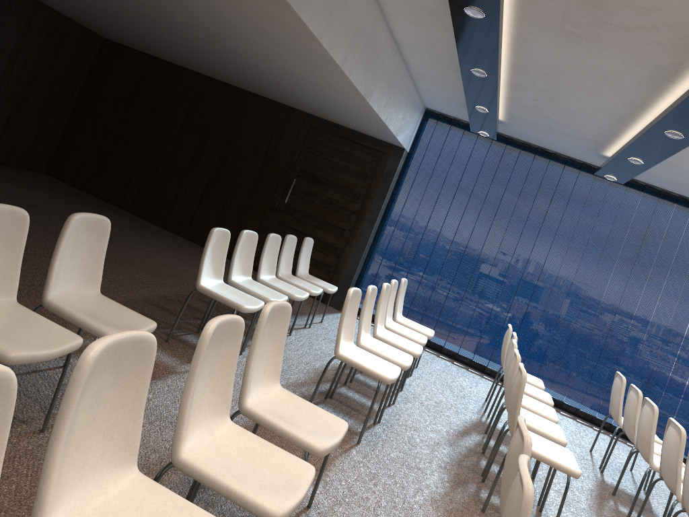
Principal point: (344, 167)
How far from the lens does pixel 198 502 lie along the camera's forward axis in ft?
8.56

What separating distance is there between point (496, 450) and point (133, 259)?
4.20m

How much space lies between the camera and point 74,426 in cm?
154

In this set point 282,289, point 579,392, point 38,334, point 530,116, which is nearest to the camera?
point 38,334

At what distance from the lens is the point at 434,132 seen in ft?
27.9

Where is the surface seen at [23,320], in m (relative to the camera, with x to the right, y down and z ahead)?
(-1.41, 0.67, 2.59)

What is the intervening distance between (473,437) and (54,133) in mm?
7935

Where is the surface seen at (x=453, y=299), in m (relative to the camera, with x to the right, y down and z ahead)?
(1.51, 1.82, 8.12)

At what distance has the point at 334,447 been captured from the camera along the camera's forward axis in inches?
103

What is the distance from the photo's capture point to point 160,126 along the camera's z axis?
9.36 meters

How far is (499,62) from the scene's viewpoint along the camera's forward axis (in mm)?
4699

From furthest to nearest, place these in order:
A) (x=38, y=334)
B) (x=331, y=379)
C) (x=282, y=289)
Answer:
(x=282, y=289) → (x=331, y=379) → (x=38, y=334)

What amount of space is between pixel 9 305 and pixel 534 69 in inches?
169

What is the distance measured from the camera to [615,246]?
774 centimetres

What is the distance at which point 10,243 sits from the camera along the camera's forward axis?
8.80 feet

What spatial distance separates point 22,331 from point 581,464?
5.18 meters

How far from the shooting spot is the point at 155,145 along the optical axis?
9332 mm

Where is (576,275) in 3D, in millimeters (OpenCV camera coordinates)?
(3057, 1427, 7777)

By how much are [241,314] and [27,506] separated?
382 centimetres

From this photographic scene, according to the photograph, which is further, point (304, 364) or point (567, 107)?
point (567, 107)

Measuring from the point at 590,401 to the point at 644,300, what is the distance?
1461 mm

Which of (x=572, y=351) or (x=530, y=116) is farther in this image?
(x=572, y=351)

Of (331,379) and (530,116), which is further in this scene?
(530,116)
